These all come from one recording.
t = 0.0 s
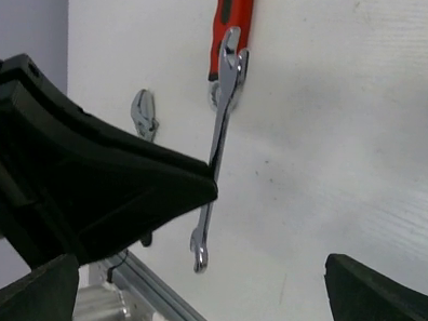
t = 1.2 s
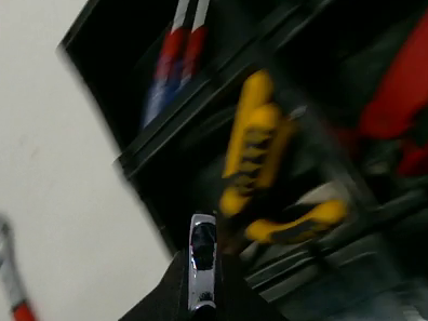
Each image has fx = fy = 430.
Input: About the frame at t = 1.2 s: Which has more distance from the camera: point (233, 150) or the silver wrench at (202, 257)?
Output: The more distant is point (233, 150).
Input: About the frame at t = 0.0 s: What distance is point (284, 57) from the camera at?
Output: Estimated at 33.6 cm.
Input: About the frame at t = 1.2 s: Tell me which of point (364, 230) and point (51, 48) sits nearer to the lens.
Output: Point (364, 230) is closer.
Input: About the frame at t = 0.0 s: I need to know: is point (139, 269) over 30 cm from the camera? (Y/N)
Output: Y
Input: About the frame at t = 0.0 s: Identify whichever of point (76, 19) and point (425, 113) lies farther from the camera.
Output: Point (76, 19), it's more distant.
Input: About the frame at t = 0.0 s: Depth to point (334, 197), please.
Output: Maybe 30.2 cm.
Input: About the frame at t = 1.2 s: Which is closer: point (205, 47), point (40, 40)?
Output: Should be point (205, 47).
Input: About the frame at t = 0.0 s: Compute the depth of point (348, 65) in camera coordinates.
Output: Approximately 29.1 cm.
